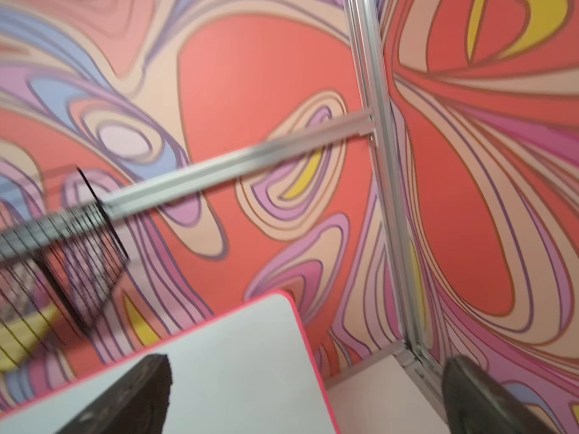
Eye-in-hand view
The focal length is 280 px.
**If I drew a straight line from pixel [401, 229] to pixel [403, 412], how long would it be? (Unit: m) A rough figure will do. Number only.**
0.28

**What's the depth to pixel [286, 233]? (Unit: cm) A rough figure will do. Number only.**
49

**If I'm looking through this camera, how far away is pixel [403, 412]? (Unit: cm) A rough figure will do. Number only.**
46

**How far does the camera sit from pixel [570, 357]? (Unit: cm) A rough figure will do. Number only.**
28

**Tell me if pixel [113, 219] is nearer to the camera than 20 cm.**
nope

